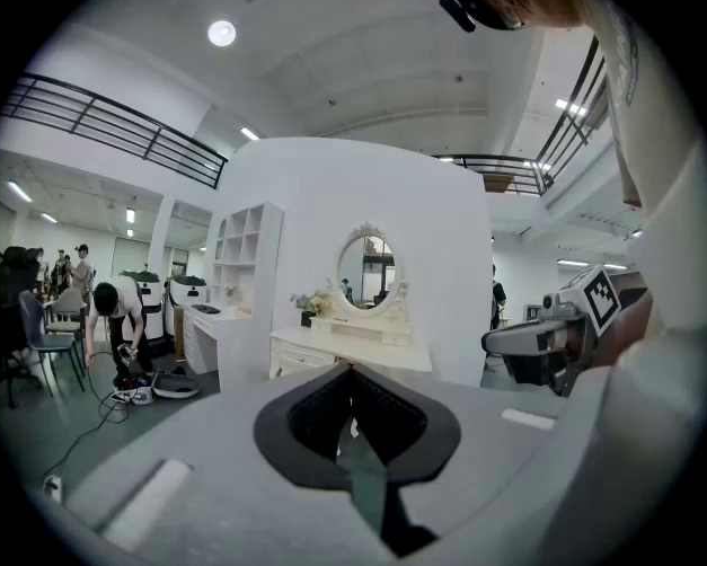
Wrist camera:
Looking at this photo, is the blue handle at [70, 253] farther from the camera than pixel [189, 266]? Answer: Not in the image
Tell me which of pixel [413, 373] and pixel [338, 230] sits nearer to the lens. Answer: Pixel [413, 373]
